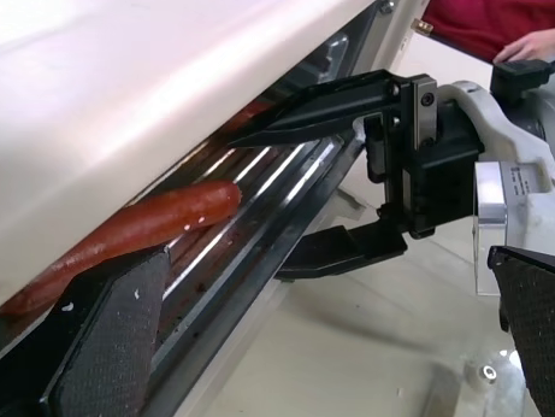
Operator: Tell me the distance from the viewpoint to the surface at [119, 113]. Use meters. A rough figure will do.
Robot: Looks like 0.07 meters.
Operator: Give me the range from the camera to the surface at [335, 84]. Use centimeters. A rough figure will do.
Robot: About 20 centimeters.
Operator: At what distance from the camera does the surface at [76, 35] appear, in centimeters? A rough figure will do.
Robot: Somewhere near 7 centimeters.
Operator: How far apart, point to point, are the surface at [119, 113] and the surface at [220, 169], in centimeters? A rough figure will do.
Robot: Close to 14 centimeters.
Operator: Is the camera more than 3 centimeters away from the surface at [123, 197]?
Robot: yep
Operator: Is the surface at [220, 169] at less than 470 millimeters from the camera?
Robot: yep
